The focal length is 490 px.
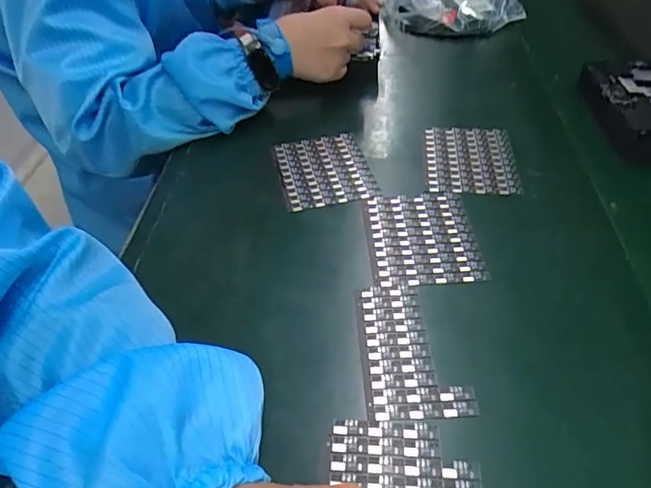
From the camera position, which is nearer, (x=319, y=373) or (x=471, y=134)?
(x=319, y=373)

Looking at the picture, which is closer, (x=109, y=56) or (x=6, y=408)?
(x=6, y=408)

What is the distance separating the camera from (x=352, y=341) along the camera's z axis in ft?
1.08

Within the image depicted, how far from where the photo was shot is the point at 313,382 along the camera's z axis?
0.31 meters

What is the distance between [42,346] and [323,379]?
0.16 meters

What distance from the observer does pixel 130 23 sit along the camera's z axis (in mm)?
514

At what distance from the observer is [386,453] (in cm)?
27.4

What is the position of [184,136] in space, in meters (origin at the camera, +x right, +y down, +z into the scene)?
(-0.145, -0.110, 0.503)

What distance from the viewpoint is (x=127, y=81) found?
47.4 centimetres

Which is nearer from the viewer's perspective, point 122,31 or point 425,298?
point 425,298

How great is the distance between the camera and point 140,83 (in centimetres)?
48.6

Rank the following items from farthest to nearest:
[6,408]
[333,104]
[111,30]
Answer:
[333,104]
[111,30]
[6,408]

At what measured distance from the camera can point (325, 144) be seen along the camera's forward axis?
1.581 feet

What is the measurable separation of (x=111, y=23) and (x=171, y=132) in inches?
4.91

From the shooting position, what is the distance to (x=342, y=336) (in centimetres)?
33.3

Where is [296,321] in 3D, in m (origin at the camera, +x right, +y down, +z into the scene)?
(-0.021, 0.055, 0.350)

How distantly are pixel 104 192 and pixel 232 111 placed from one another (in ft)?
0.91

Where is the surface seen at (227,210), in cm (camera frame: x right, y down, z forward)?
(-8.7, -2.9, 43.4)

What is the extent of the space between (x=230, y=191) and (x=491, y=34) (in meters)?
0.50

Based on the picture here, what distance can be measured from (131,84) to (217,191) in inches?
5.64

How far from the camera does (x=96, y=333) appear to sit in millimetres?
262

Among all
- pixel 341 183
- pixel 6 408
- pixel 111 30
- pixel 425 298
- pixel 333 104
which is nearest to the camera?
pixel 6 408

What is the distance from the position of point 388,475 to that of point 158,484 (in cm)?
12.2
